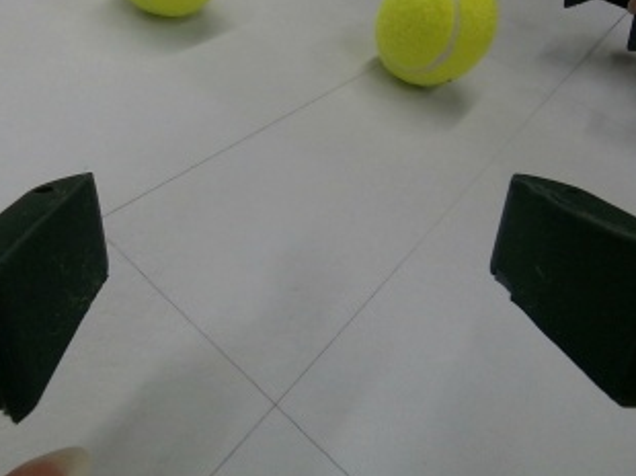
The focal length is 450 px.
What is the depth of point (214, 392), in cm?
13.4
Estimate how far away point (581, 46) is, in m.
0.376
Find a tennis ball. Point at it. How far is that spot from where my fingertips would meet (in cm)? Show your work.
Where the fingertips would meet: at (290, 214), depth ≈ 10.8 cm
Tennis ball: at (435, 21), depth ≈ 22.8 cm
Ahead = object depth - fingertip depth = 22.8 - 10.8 = 12.0 cm
Right of the fingertips ≈ 8.0 cm
Down from the fingertips ≈ -10.5 cm
Straight-line distance = sqrt(ahead^2 + right^2 + down^2) = sqrt(12.0^2 + 8.0^2 + (-10.5)^2) = 17.8 cm
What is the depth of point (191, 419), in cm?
12.7
